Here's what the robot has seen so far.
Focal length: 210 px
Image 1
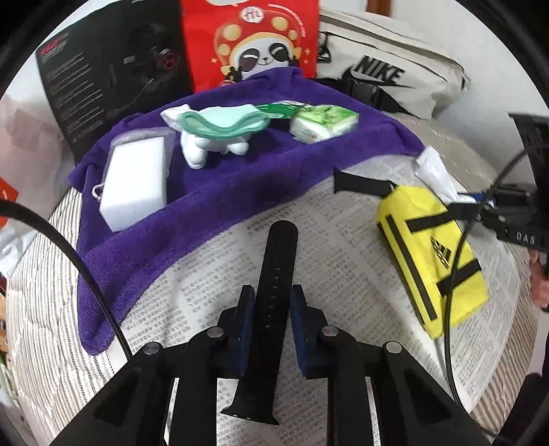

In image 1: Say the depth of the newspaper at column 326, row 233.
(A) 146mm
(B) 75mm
A
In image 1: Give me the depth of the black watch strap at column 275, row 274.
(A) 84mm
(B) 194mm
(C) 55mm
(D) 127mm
D
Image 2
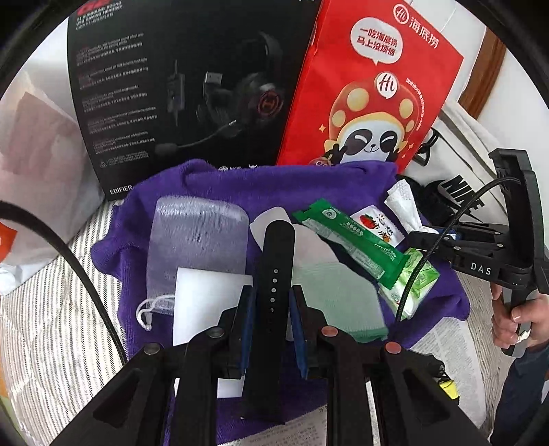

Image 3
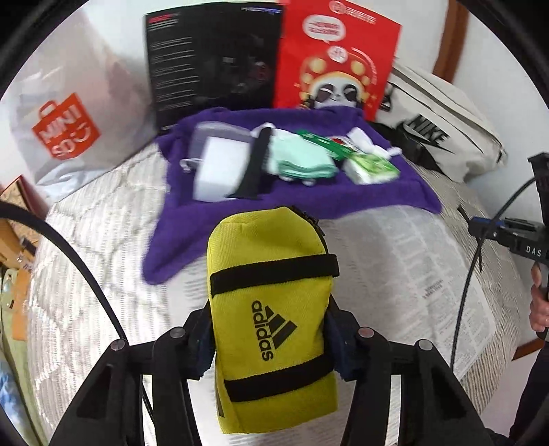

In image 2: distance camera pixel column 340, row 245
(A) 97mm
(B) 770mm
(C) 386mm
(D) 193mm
D
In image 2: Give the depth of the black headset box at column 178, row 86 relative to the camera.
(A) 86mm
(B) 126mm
B
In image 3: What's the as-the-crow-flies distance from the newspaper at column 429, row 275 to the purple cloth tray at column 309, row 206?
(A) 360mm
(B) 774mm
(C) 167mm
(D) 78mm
C
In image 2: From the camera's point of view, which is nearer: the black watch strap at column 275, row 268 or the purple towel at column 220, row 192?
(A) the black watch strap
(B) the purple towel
A
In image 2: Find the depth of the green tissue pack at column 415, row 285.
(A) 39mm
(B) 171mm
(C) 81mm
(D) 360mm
B
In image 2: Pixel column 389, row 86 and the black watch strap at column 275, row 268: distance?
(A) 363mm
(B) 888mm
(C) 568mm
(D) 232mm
D
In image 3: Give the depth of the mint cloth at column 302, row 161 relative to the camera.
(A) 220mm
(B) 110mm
A
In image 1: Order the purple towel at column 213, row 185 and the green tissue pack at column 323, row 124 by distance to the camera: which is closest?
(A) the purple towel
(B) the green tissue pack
A
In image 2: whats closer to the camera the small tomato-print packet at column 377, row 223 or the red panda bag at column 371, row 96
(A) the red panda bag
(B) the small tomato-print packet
A
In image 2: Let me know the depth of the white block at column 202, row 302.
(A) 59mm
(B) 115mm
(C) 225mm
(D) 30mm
B
